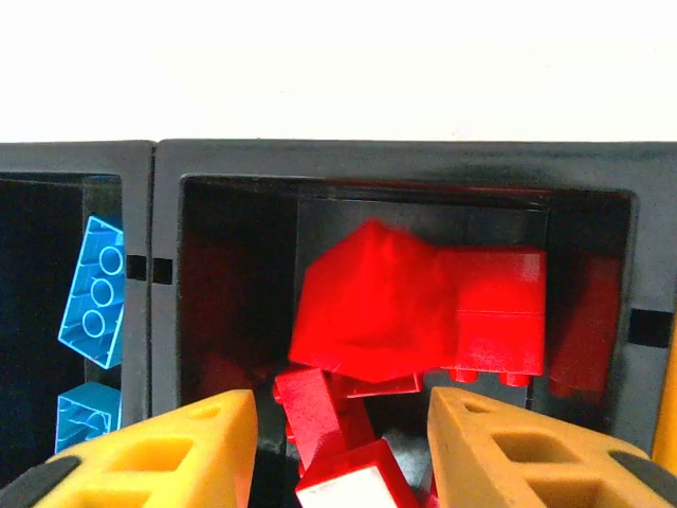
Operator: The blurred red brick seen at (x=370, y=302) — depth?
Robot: The estimated depth of the blurred red brick seen at (x=370, y=302) from the camera is 13.6 cm.
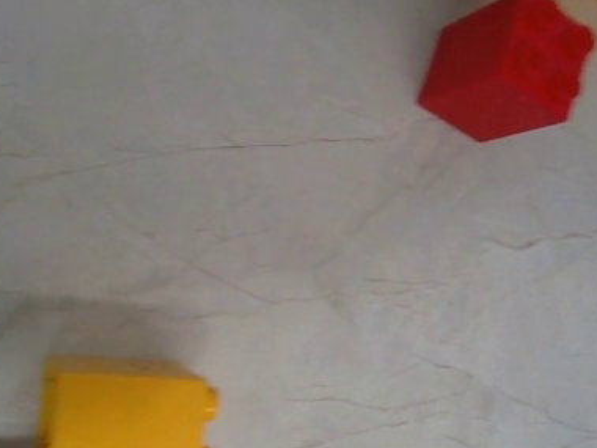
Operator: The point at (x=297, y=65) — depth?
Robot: The estimated depth of the point at (x=297, y=65) from the camera is 20.8 cm.
